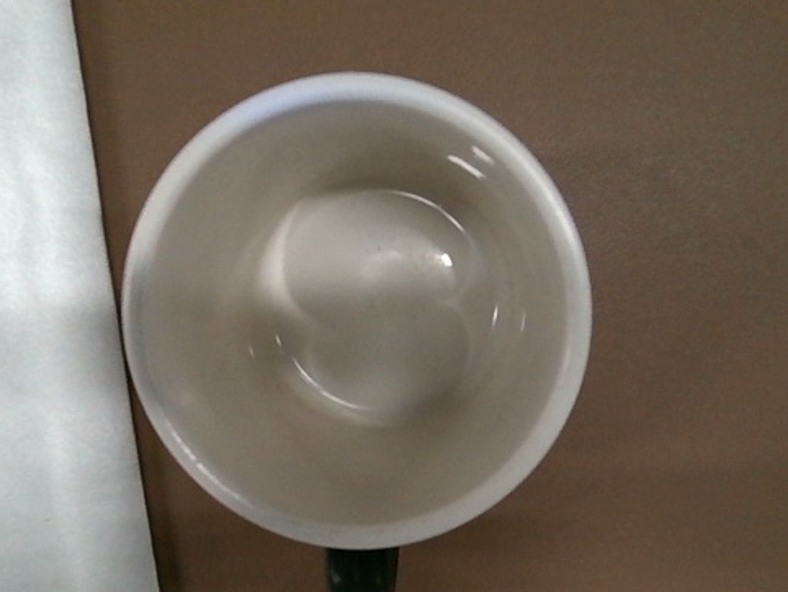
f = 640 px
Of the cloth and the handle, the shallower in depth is the handle.
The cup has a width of 102mm.
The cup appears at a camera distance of 208mm.
